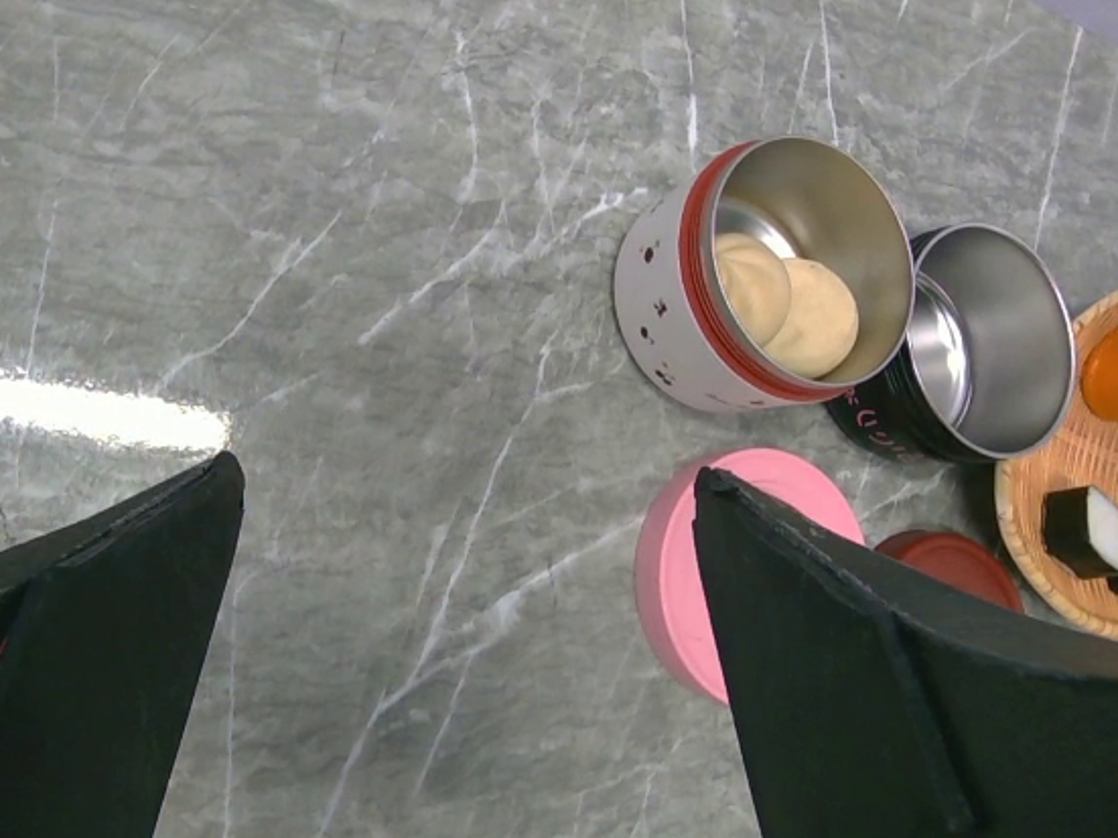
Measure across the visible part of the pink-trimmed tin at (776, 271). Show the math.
True size ~ 13.1 cm
Edges: (615, 290), (910, 257)
Size in the image = sqrt((910 - 615)**2 + (290 - 257)**2) = 297 px
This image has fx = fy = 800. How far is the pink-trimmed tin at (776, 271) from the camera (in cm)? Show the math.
Distance = focal length * true size / size in the image = 800 * 13.1 / 297 = 35.3 cm
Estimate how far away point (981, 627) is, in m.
0.076
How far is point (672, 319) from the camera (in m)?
0.338
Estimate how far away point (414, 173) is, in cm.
35.7
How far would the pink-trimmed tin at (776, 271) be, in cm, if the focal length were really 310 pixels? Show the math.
Distance = focal length * true size / size in the image = 310 * 13.1 / 297 = 13.7 cm
